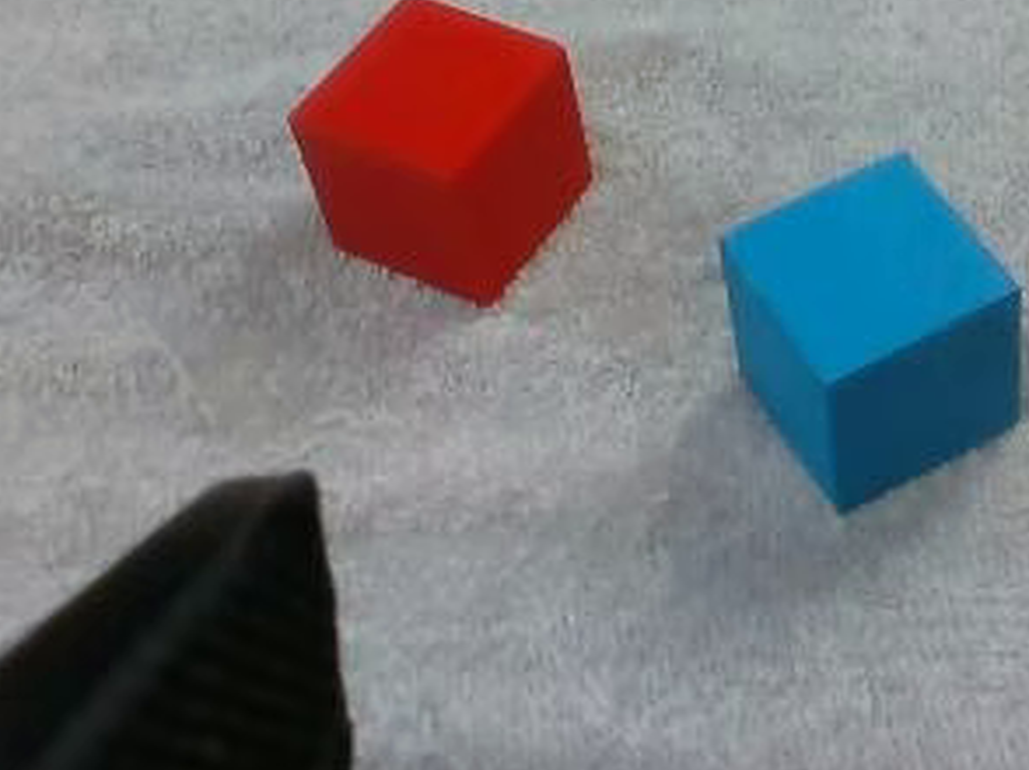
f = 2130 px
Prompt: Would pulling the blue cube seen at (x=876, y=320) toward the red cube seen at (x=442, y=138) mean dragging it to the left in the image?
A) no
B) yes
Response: B

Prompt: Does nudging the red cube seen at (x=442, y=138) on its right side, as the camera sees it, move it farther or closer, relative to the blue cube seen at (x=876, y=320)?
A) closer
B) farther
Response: B

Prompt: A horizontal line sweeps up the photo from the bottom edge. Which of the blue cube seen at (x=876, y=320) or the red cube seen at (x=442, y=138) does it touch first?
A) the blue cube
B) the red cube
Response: A

